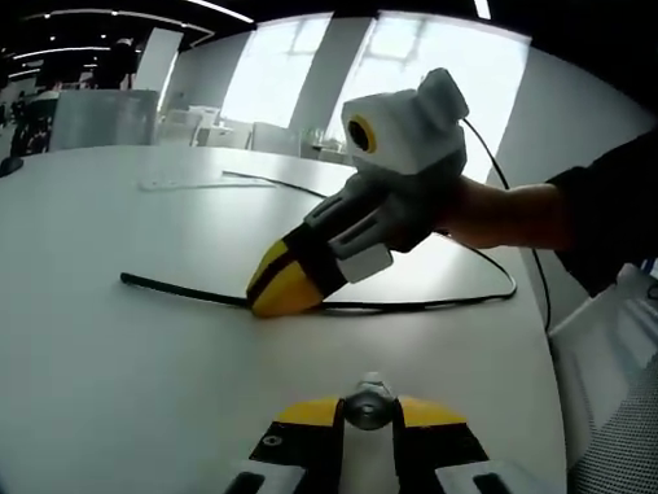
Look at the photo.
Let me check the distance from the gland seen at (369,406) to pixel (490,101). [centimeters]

274.1 cm.

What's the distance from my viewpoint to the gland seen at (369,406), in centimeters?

10.1 cm.

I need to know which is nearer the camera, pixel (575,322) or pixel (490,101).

Pixel (575,322).

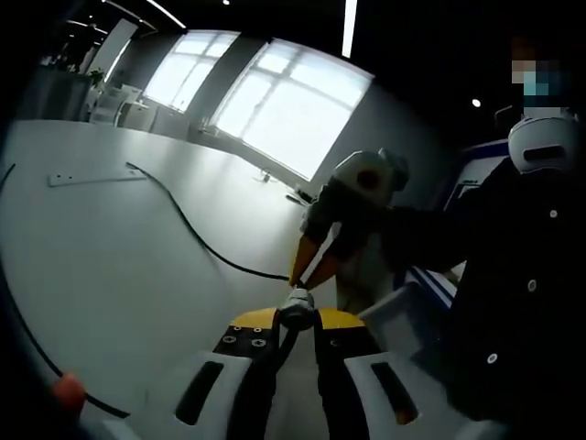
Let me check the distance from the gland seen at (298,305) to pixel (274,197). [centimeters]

100.5 cm.

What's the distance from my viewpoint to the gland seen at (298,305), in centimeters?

11.0 cm.

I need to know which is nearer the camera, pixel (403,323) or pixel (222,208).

Pixel (403,323).

